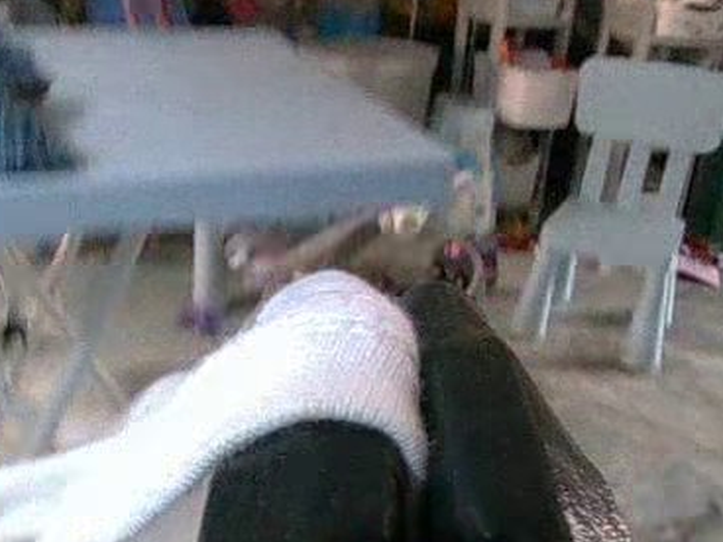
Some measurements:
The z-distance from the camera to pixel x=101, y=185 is 58.9 centimetres.
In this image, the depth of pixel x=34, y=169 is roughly 58.8 centimetres.
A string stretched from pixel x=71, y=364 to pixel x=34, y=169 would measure 33.3 centimetres.
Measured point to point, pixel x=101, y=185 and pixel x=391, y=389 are 56.2 centimetres apart.
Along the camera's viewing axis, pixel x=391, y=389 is 6.8 centimetres out.
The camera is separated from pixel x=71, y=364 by 85.9 centimetres.
